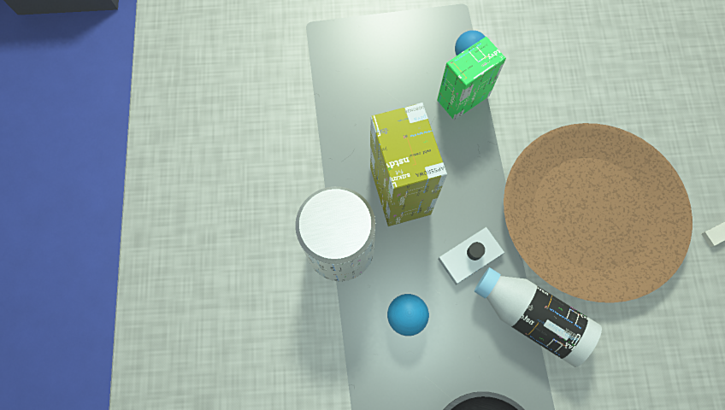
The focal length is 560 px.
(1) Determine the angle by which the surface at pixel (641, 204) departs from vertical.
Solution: about 90°
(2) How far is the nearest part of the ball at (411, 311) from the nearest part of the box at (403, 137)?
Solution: about 0.08 m
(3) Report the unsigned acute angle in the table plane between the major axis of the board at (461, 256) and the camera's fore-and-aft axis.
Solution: about 59°
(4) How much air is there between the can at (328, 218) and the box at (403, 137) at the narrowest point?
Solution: about 0.02 m
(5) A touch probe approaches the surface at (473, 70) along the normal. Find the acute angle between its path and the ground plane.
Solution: about 90°
